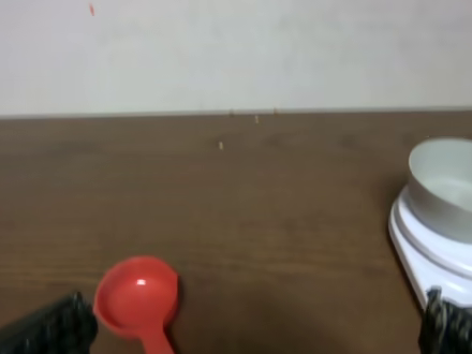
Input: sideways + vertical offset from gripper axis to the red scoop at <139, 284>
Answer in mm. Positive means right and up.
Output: [-105, -133]
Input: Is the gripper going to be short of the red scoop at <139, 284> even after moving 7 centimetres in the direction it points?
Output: yes
